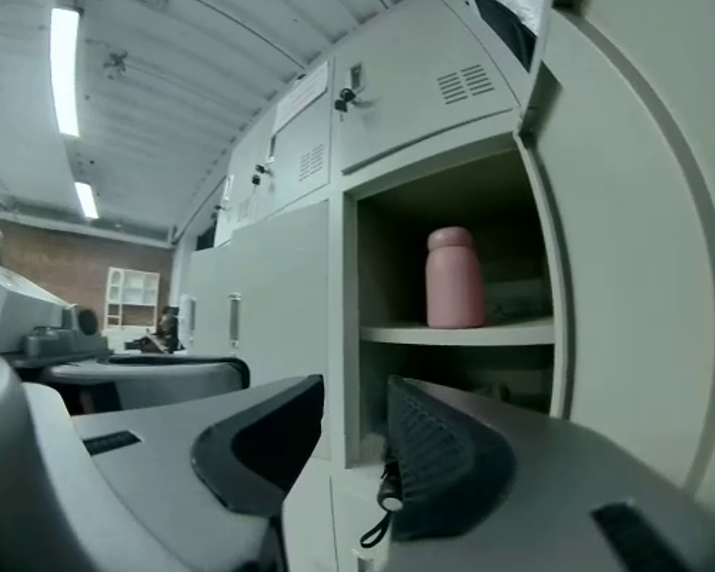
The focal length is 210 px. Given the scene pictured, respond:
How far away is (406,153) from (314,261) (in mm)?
205

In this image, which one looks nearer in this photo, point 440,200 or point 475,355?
point 440,200

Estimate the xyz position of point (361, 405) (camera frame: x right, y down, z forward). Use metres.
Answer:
(0.008, 0.209, 0.355)

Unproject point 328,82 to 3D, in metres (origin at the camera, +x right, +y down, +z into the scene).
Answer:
(-0.065, -0.470, 0.374)

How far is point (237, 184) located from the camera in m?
0.611

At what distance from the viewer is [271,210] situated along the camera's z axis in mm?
444

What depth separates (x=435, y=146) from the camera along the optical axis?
0.225 m

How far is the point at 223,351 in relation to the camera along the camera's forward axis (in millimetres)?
412

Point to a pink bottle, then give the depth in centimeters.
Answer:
[455,277], 26.3 centimeters

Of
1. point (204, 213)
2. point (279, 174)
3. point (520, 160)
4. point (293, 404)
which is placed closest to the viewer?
point (293, 404)

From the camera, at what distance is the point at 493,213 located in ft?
1.420

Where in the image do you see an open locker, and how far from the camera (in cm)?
(445,334), 26.1 cm

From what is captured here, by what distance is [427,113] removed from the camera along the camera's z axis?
8.98 inches

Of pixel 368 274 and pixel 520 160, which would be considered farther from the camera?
pixel 368 274

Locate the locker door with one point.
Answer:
(651,256)

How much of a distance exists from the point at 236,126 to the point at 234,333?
211.7cm

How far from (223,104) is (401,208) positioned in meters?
1.994

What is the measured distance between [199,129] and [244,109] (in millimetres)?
531

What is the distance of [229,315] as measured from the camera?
40.5 cm

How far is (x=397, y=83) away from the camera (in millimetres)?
255
